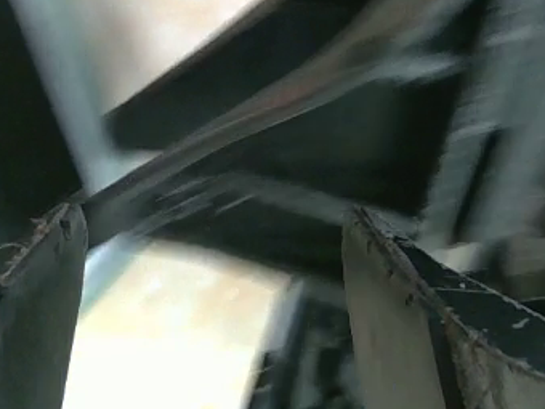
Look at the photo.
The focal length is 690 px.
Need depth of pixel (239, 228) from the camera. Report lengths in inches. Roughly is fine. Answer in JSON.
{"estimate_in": 7}
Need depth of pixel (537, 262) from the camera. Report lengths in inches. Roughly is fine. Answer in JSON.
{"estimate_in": 12}
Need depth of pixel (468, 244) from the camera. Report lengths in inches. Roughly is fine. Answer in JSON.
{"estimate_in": 7}
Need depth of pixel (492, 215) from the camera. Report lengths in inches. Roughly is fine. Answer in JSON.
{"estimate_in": 7}
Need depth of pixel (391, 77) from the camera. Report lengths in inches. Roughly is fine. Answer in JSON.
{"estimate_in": 6}
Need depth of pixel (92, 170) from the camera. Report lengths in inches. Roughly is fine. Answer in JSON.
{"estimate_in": 8}
